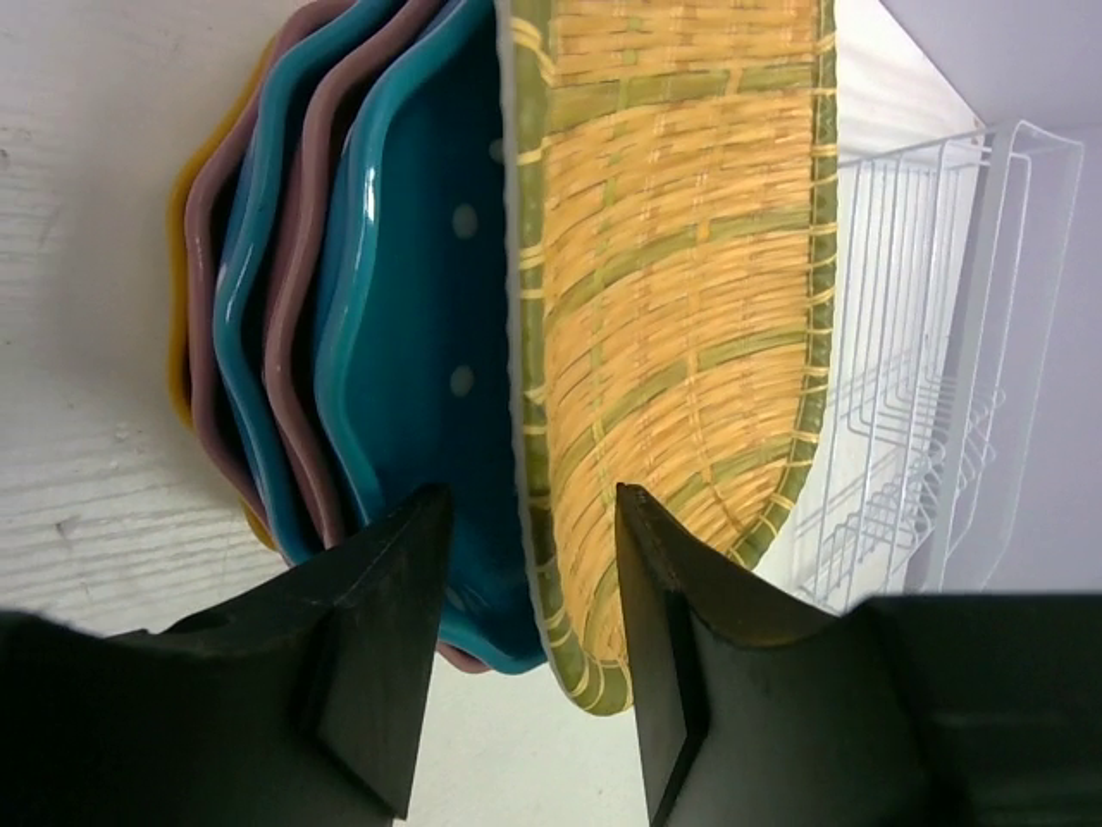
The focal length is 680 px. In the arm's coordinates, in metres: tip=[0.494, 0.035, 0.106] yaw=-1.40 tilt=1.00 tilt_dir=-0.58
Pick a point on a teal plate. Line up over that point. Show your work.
Teal plate: at (433, 310)
Spot straight below the gripper: (529, 496)
Error right in the picture ≈ -0.020 m
Error up in the picture ≈ 0.041 m
Picture right, in the arm's axes = (cos(yaw), sin(yaw)) = (cos(-1.40), sin(-1.40)) = (0.170, -0.985)
Picture up, in the arm's axes = (-sin(yaw), cos(yaw)) = (0.985, 0.170)
Move = error right × picture right + error up × picture up = -0.020 × (0.170, -0.985) + 0.041 × (0.985, 0.170) = (0.037, 0.027) m
Goal = tip + move = (0.494, 0.035) + (0.037, 0.027) = (0.531, 0.062) m
Distance to move = √(0.037² + 0.027²) = 0.046 m
Lined up to begin with (within 0.02 m)? 0.046 ≥ 0.02, so no
